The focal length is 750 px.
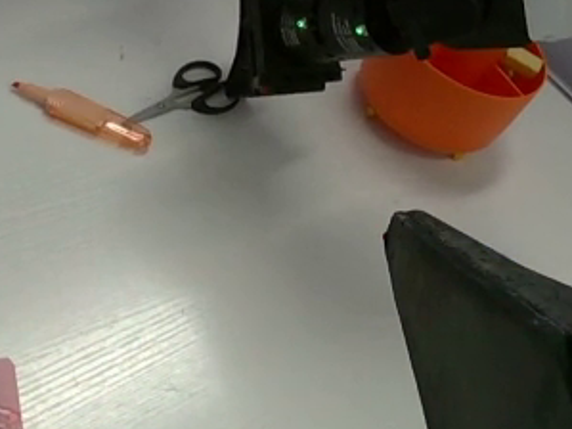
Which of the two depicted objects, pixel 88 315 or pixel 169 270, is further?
pixel 169 270

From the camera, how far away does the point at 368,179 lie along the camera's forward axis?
2.128 ft

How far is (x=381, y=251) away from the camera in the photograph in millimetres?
607

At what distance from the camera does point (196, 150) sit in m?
0.595

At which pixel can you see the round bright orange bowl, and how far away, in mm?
(446, 104), 632 mm

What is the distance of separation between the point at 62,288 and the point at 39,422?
0.089 m

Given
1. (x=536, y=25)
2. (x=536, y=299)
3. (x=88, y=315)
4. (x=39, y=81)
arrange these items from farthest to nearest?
(x=39, y=81) → (x=88, y=315) → (x=536, y=25) → (x=536, y=299)

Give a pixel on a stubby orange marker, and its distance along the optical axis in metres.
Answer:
(88, 113), 0.568 metres

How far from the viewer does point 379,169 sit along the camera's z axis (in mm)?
662

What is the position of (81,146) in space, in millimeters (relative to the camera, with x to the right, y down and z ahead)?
(-156, -51, 554)

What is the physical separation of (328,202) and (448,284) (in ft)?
1.623

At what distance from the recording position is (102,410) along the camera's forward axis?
0.449 metres

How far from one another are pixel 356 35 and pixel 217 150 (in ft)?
0.552

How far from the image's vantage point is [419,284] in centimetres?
13.7

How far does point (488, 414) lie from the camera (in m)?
0.109

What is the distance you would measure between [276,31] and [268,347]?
0.226 m

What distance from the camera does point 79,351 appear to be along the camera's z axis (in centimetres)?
46.3

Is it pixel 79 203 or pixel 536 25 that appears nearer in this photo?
pixel 536 25

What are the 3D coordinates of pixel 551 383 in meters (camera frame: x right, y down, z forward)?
(0.029, 0.019, 0.090)
